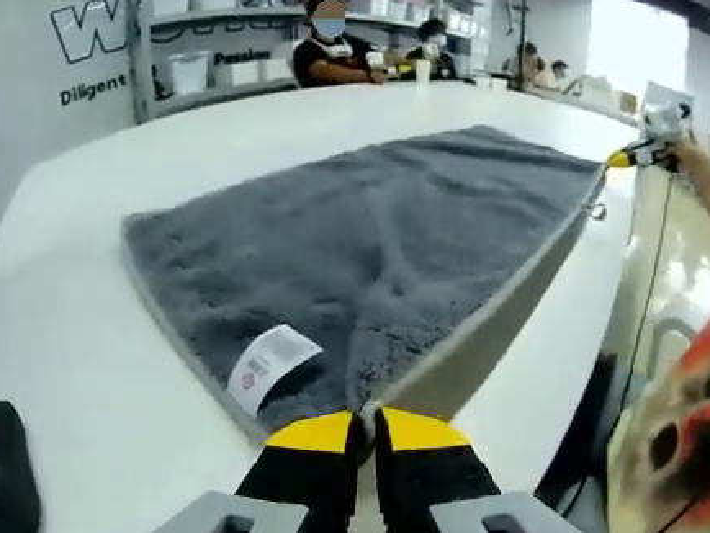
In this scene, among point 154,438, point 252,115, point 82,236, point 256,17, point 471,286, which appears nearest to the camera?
point 154,438

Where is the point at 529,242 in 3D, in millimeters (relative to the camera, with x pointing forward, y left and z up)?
(274, -151, 20)

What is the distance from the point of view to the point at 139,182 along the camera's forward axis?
0.44 m

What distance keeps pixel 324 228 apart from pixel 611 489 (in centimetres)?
40.5

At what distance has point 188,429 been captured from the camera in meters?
0.15

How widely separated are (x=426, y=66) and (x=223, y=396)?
1.72m

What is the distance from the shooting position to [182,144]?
595 millimetres

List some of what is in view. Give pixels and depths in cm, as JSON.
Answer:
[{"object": "white table", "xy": [80, 358], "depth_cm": 17.6}, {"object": "towel", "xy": [375, 236], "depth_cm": 28.2}, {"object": "white label", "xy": [274, 358], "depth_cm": 15.1}]

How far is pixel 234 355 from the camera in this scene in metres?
0.18

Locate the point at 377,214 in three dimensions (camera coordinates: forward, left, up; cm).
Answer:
(31.1, -2.0, 4.6)

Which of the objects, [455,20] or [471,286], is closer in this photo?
[471,286]

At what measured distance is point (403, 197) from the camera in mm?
349

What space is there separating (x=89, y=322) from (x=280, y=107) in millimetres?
841

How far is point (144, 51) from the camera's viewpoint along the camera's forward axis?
1.46 meters

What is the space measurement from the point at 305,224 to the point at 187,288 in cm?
11.7

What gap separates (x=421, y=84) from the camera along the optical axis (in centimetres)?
151.4

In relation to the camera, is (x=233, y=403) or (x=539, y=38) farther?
(x=539, y=38)

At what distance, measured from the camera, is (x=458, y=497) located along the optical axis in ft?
0.21
